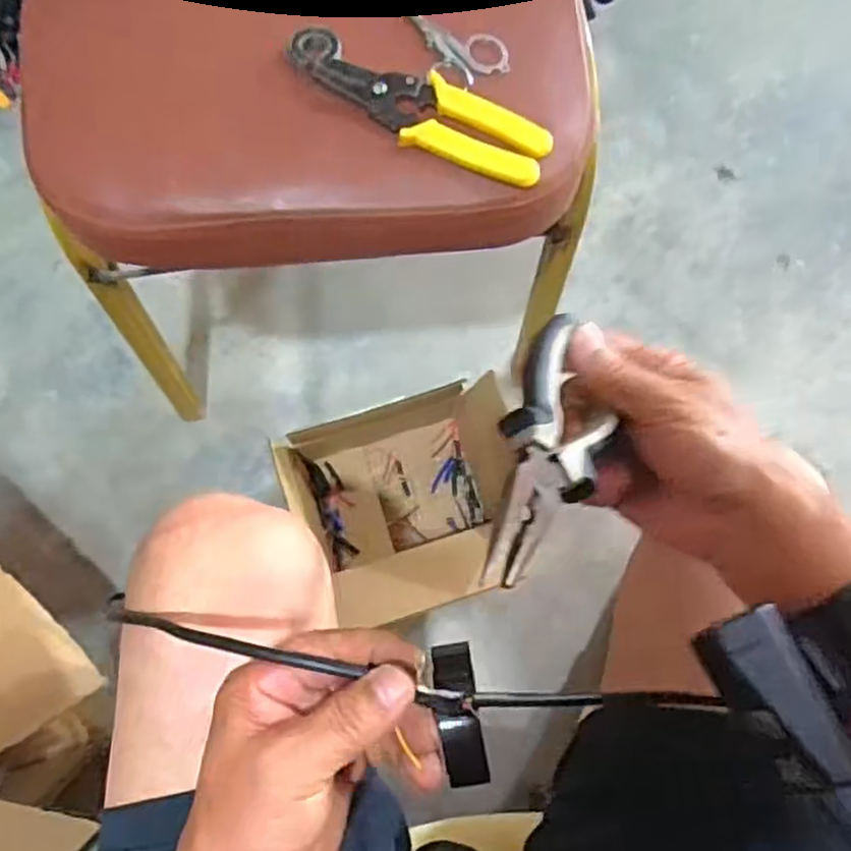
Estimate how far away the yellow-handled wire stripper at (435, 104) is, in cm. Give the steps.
Opposite edges: (287, 57), (549, 155)
Real span ≈ 17.9 cm
Span in the image = √((549 − 287)² + (155 − 57)²) = 280 px
Focal length ≈ 740 px
Distance from the camera = focal length × real span ÷ span in the image = 740 × 17.9 ÷ 280 = 47.3 cm
